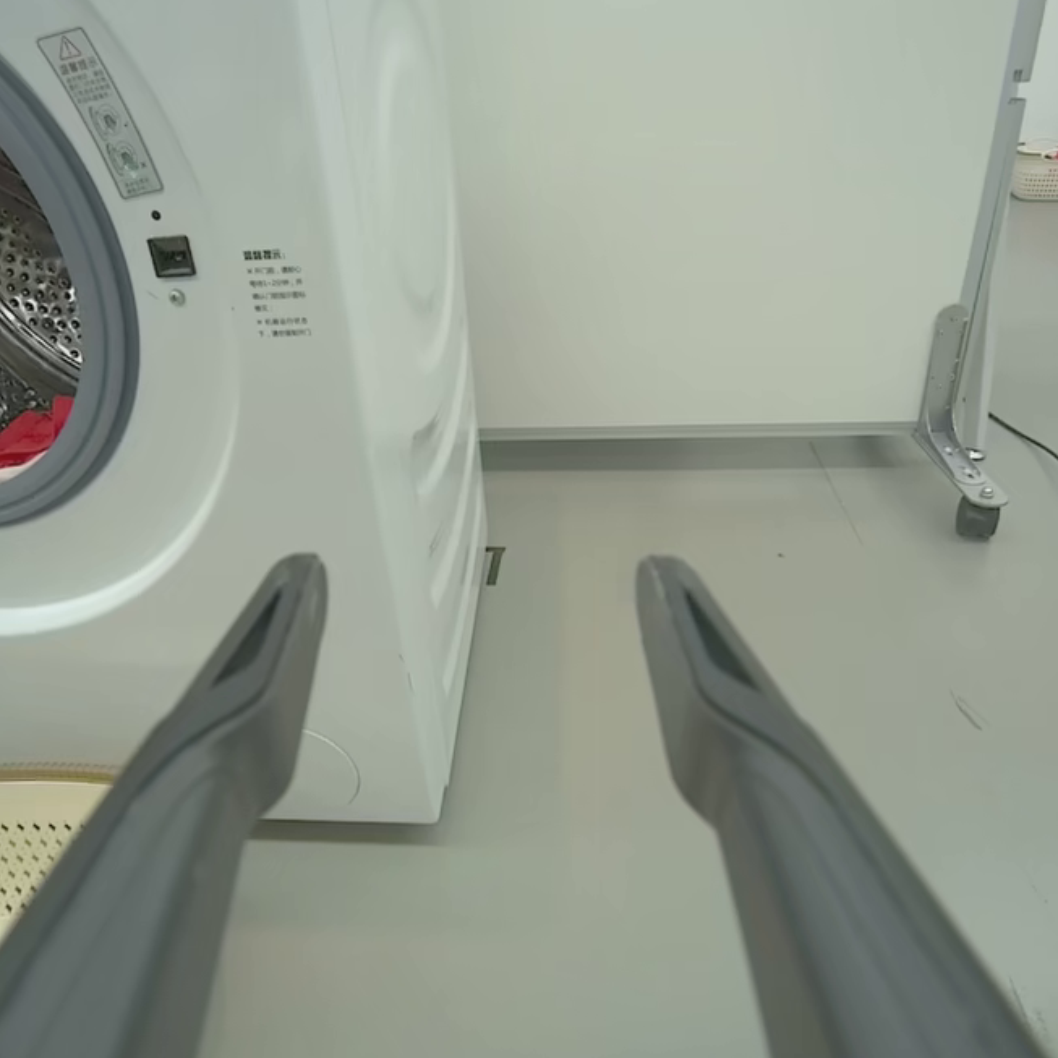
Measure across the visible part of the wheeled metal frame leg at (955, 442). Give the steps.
Physical size: about 25.4 cm
Endpoints: (933, 333), (975, 538)
Size in pixels = sqrt((975 - 933)^2 + (538 - 333)^2) = 209 px
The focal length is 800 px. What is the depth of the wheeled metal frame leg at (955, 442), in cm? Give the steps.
Distance from the camera = focal length * physical size / size in pixels = 800 * 25.4 / 209 = 97.2 cm
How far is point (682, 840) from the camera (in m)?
0.627
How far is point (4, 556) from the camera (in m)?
0.553
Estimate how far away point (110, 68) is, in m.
0.362
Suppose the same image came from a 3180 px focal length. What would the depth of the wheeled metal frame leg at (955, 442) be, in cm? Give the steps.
Distance from the camera = focal length * physical size / size in pixels = 3180 * 25.4 / 209 = 386.5 cm
